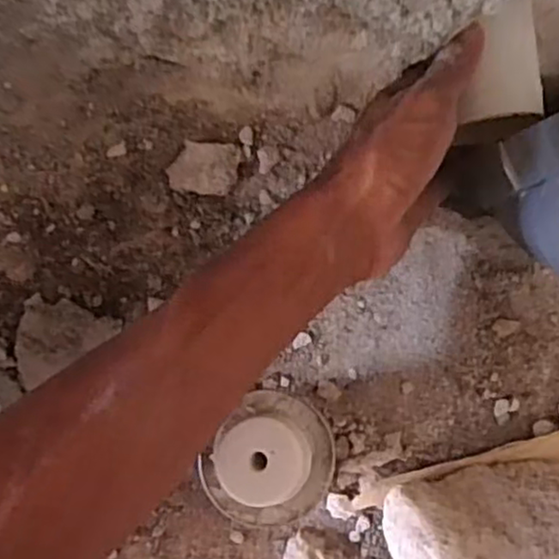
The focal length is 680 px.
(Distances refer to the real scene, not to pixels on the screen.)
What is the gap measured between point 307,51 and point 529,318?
0.200m

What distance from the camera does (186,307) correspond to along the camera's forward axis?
0.272m

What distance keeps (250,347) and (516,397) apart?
0.675 ft

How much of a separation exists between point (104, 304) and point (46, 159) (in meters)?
0.088

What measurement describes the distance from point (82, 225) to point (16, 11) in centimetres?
12.5

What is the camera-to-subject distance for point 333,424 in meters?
0.406

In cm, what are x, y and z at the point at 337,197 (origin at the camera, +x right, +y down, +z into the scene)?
(2.6, -3.6, 30.0)

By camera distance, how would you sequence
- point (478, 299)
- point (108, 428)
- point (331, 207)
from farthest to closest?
point (478, 299), point (331, 207), point (108, 428)

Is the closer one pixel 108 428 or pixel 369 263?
pixel 108 428

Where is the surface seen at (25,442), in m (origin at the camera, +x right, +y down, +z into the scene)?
(-0.087, 0.056, 0.237)

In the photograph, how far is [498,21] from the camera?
0.346 m

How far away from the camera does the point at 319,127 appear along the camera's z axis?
380mm

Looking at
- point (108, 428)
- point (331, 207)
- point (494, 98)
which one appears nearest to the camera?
point (108, 428)

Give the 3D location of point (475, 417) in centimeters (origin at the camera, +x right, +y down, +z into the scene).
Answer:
(12.1, 8.5, 40.8)

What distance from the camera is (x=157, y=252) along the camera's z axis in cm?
40.3

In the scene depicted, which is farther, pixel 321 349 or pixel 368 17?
pixel 321 349

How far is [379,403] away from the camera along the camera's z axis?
410 millimetres

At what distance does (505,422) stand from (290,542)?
150mm

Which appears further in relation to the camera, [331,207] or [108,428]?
[331,207]

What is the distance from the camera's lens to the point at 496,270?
1.300 feet

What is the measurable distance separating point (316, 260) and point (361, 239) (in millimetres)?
25

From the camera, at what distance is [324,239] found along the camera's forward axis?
299 mm

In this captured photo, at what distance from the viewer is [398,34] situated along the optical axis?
33.8 cm
